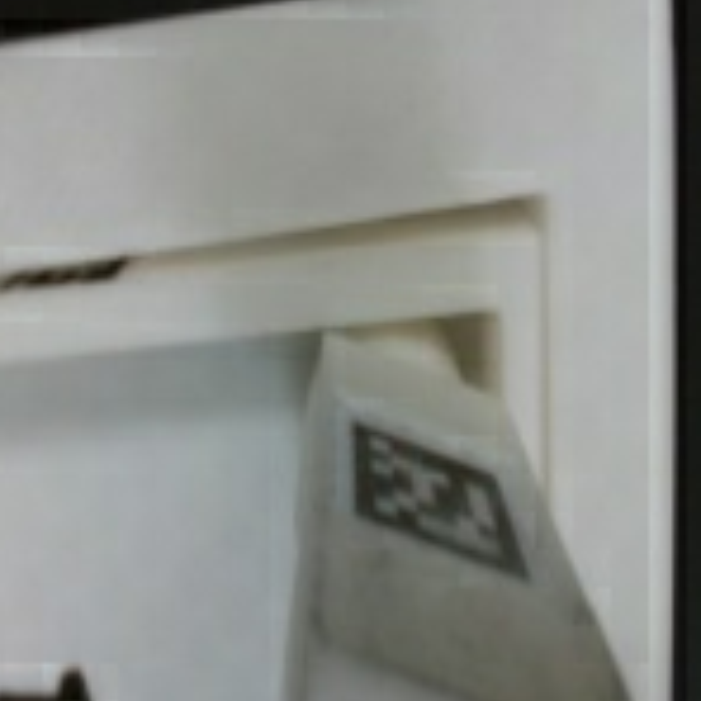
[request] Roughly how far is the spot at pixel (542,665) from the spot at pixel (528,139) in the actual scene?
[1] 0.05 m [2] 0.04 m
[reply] 1
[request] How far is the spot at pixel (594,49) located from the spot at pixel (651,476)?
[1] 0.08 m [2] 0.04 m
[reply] 2
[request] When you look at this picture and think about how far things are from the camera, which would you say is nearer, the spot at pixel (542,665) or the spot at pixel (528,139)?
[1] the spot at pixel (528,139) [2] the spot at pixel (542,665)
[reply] 2
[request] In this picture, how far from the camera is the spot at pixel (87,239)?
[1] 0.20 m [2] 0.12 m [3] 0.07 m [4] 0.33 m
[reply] 2
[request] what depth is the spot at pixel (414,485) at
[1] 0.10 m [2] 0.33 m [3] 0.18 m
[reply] 1
